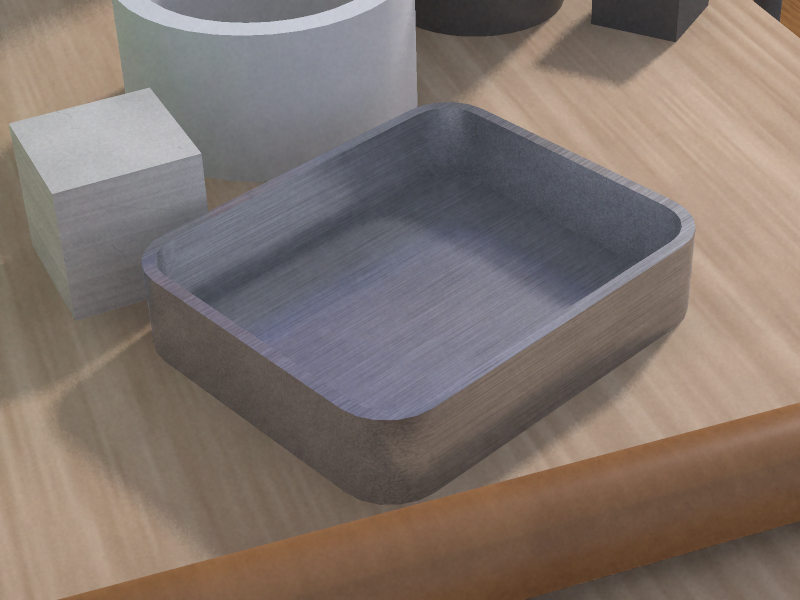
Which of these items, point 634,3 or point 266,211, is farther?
point 634,3

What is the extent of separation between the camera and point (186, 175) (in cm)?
41.9

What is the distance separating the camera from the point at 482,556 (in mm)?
325

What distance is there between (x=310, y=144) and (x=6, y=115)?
10.8 cm

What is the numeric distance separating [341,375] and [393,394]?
0.049 ft

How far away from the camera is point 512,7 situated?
543 millimetres

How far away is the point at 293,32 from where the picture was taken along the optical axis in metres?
0.45

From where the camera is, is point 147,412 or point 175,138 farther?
point 175,138

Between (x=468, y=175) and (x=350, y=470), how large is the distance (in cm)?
13.3

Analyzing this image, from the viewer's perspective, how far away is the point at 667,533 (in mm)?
336

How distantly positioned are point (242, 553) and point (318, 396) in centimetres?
4.9

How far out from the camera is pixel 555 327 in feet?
1.24

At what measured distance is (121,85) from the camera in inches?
20.84

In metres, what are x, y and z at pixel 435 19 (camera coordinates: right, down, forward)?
(0.012, -0.095, 0.549)

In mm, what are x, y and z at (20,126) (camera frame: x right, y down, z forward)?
(-101, -46, 431)

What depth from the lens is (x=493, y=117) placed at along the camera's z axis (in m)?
0.46

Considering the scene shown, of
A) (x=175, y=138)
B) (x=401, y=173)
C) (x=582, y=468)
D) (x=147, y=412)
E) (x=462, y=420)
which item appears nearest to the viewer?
(x=582, y=468)

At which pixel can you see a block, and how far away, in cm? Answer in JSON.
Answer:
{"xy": [105, 193], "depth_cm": 41.1}
